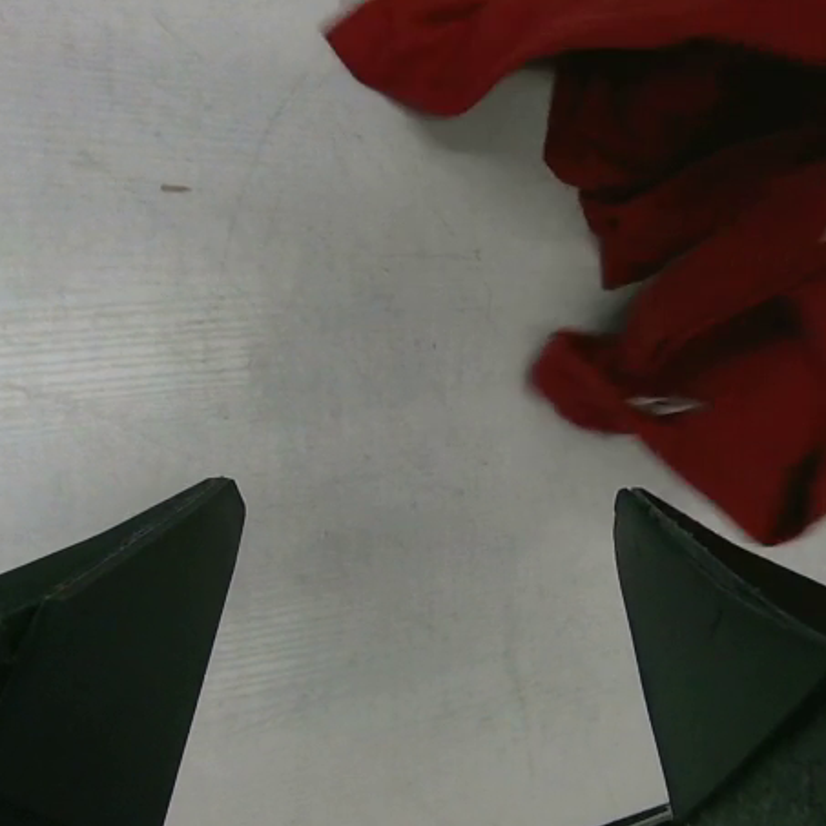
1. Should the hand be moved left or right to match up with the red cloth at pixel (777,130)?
right
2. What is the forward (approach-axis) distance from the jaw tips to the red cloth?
252 millimetres
